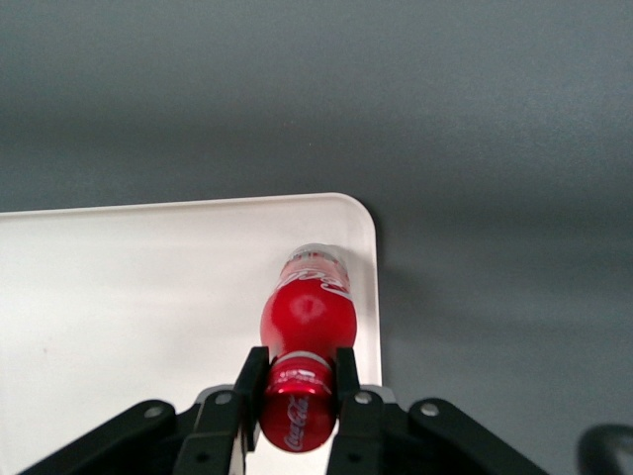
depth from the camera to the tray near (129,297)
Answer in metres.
0.334 metres
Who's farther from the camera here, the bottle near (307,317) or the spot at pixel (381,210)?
the spot at pixel (381,210)
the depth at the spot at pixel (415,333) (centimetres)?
31.6 centimetres
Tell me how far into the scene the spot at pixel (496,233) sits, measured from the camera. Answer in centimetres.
30.5 centimetres
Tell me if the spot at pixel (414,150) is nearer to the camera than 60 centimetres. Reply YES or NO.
YES
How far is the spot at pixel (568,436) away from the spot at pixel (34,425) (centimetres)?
47.0 centimetres
